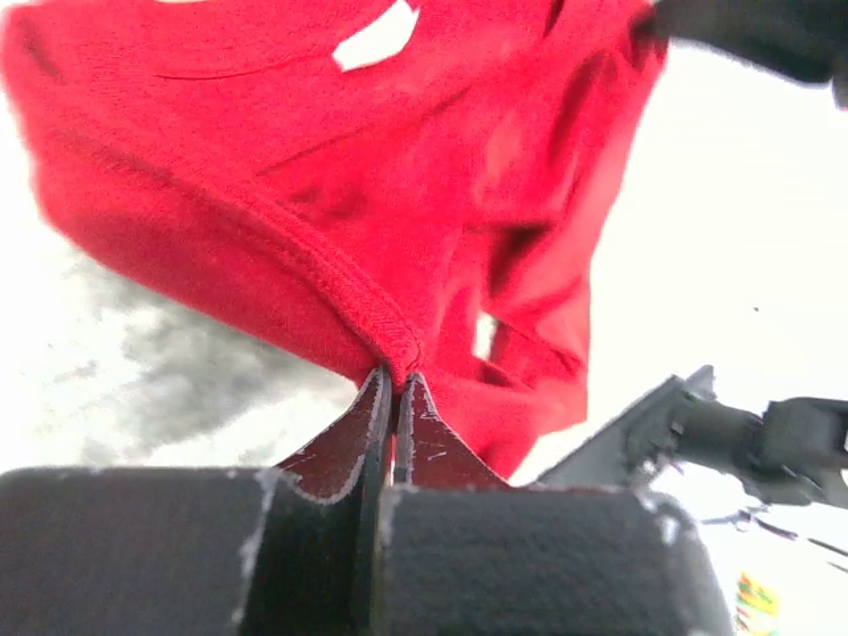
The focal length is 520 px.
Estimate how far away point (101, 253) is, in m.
0.150
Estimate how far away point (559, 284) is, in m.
0.269
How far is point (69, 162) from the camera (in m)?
0.139
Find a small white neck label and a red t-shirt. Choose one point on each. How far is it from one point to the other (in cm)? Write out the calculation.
Small white neck label: at (384, 39), depth ≈ 20.7 cm
Red t-shirt: at (339, 212), depth ≈ 20.3 cm
Difference across the image ≈ 7.3 cm
Depth difference = 20.7 − 20.3 = 0.4 cm
Distance = √(difference across the image² + depth difference²) = √(7.3² + 0.4²) = 7.3 cm
